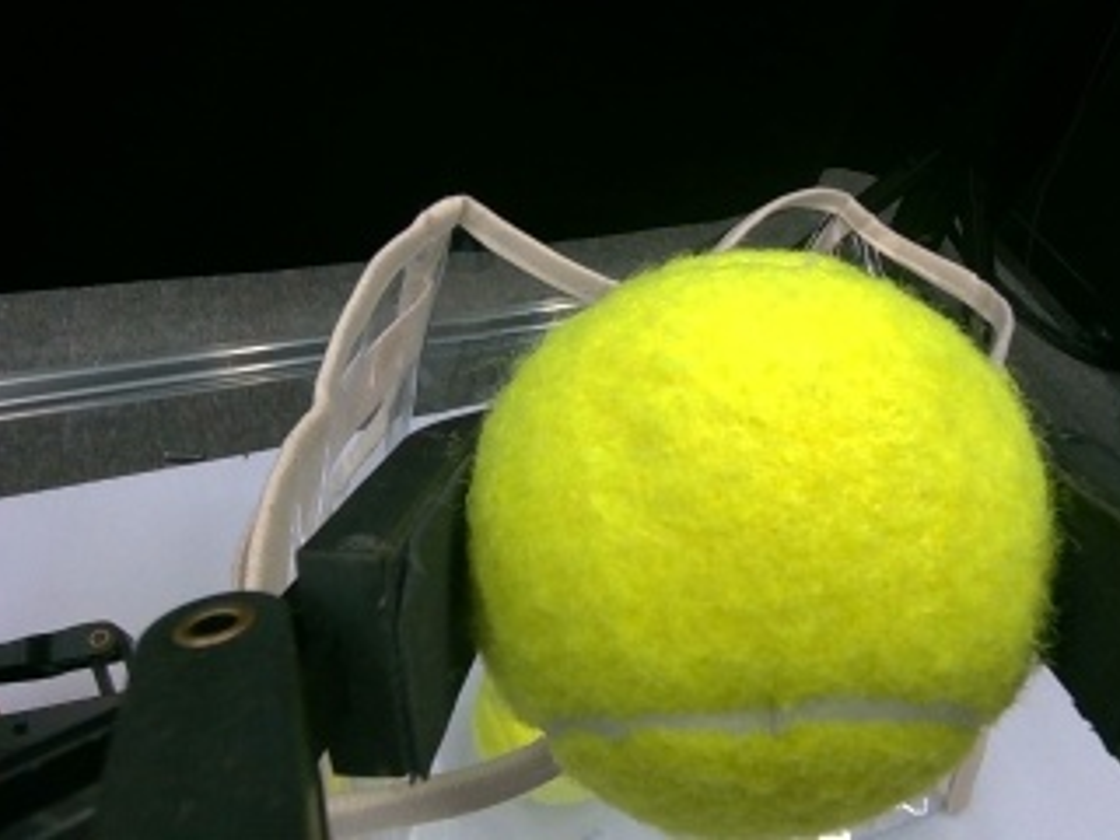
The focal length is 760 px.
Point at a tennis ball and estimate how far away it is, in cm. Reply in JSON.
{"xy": [764, 523], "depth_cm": 6.6}
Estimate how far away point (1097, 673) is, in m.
0.078
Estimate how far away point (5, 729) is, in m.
0.206
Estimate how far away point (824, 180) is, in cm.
154.3
